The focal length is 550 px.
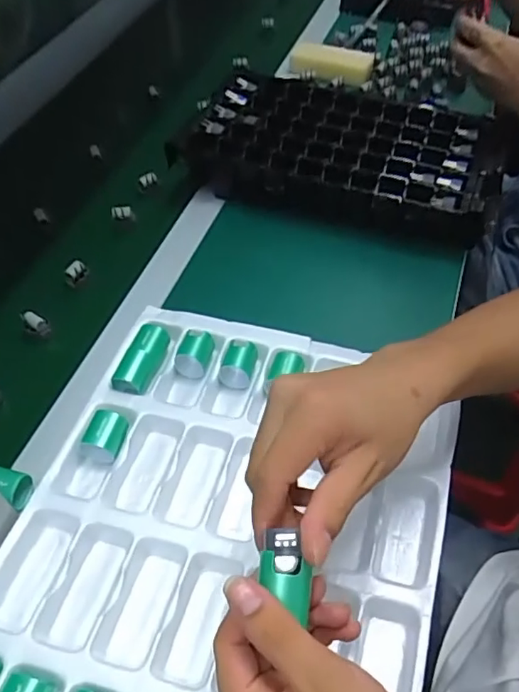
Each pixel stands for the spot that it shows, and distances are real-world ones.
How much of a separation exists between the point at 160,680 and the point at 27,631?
0.326 feet

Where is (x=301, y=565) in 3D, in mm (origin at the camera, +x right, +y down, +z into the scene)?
(21, 109, 251)

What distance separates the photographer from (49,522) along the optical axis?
416 millimetres

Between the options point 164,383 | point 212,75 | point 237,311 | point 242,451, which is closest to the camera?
point 242,451

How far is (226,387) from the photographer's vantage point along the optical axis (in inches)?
20.54

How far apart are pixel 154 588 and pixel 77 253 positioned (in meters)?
0.395

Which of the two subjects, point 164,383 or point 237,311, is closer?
point 164,383

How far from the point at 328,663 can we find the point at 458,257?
0.546 meters

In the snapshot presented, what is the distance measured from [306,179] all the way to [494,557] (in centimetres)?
46.7

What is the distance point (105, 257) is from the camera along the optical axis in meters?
0.667

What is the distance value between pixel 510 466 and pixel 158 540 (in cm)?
89.2

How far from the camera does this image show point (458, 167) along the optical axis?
2.218 feet

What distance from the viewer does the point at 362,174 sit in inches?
26.48

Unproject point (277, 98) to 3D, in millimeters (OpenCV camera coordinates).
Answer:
(27, -300, 780)

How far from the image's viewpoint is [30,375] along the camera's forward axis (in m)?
0.576

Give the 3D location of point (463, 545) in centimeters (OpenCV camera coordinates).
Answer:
(21.9, 21.5, 54.5)

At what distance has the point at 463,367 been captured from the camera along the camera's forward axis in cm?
35.1

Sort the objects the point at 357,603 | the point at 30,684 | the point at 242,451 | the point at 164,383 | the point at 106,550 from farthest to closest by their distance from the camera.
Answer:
1. the point at 164,383
2. the point at 242,451
3. the point at 106,550
4. the point at 357,603
5. the point at 30,684

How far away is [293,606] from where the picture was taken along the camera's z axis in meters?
0.243

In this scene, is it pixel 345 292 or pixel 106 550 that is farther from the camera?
pixel 345 292

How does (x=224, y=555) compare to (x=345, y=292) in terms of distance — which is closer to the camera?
(x=224, y=555)

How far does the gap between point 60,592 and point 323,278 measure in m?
0.462

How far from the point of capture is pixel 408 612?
1.174ft
